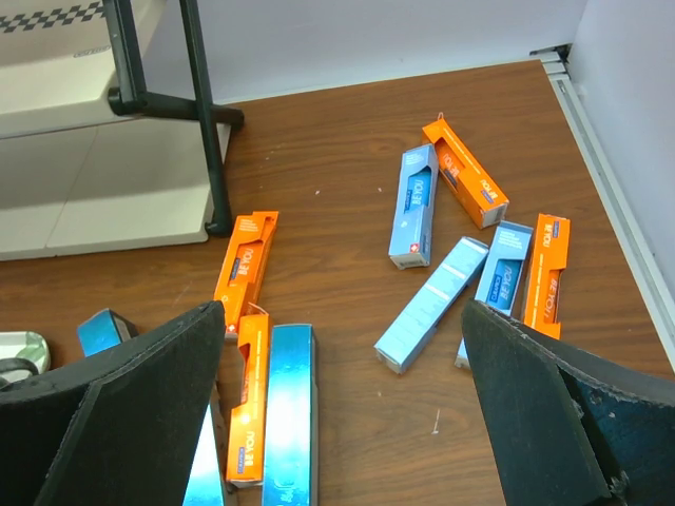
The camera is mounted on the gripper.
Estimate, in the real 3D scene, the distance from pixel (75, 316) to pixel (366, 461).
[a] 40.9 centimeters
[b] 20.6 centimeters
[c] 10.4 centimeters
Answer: a
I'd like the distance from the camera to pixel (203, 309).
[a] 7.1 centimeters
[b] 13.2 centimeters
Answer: b
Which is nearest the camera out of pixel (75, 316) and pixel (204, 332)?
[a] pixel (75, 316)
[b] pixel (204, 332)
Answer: b
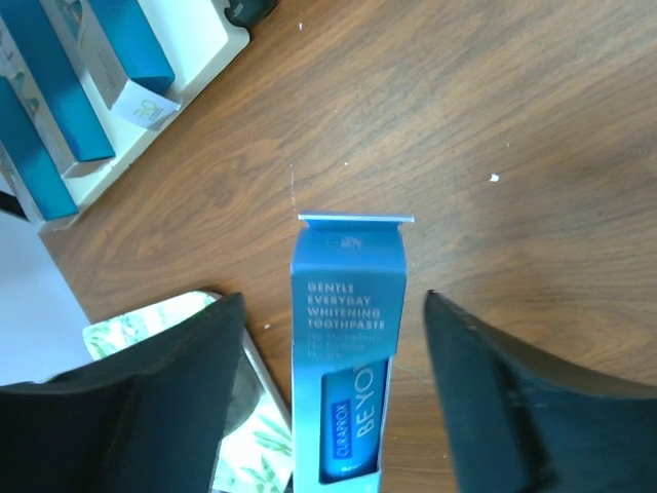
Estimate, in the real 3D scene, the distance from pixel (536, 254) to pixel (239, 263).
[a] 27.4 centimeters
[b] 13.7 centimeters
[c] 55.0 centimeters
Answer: a
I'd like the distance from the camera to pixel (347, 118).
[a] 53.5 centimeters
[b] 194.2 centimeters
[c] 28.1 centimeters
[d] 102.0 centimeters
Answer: c
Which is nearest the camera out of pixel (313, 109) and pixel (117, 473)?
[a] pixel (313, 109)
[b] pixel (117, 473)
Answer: b
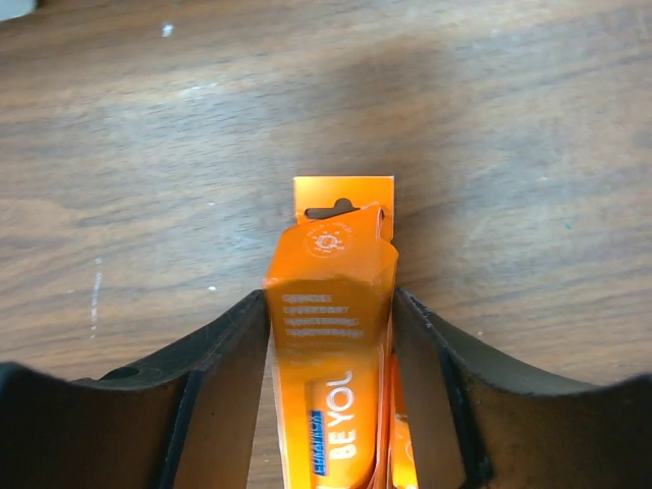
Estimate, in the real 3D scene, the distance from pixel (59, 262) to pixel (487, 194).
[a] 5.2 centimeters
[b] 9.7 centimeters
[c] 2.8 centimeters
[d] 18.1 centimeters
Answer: d
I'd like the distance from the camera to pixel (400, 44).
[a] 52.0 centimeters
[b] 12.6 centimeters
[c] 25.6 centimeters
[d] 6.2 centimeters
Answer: b
